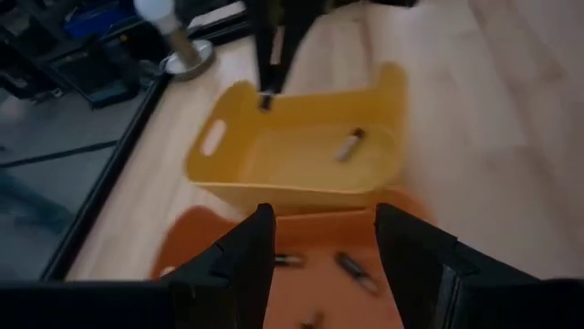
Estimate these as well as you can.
is pixel (x=453, y=119) closer than 20 cm to the camera
Return JSON. Answer: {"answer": false}
Give the 3D distance separating pixel (x=336, y=79) and pixel (x=21, y=266). (in cm) A rough figure will do. Return JSON. Answer: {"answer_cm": 227}
Let me know the depth of pixel (x=512, y=129). (in cm) A rough figure will do. Return JSON. Answer: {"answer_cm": 27}
Please report the distance between the lens and pixel (x=336, y=79). (in cm) A rough figure will do. Return JSON. Answer: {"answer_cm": 41}
